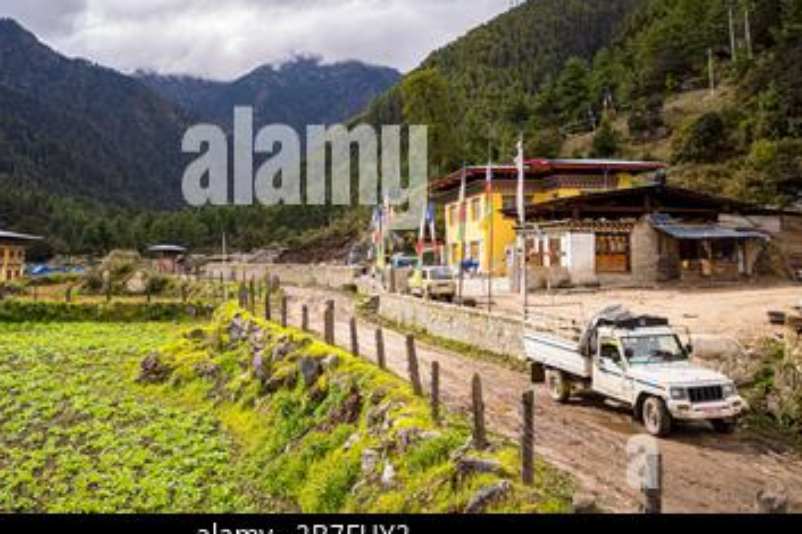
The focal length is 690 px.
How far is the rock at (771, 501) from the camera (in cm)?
727.7
